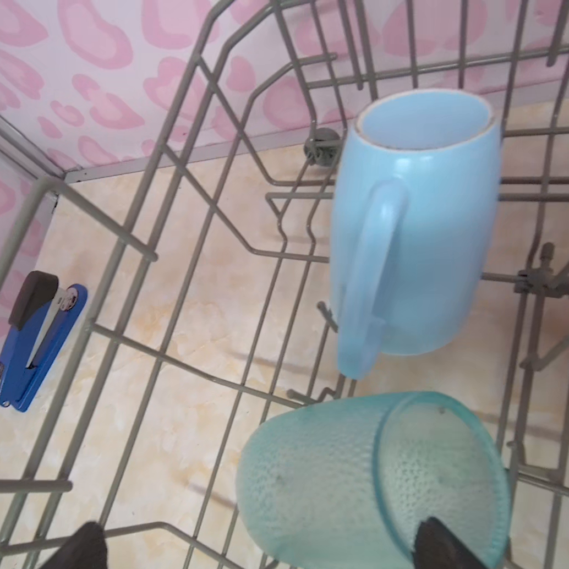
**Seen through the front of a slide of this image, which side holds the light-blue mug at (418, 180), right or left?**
Right.

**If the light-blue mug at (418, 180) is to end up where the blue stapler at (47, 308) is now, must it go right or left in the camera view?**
Left.

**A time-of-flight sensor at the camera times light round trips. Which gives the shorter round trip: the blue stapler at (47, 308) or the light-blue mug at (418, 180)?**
The light-blue mug.

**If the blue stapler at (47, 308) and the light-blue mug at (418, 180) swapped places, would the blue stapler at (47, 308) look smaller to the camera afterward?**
No.

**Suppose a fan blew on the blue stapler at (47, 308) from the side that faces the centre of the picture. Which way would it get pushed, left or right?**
Left.

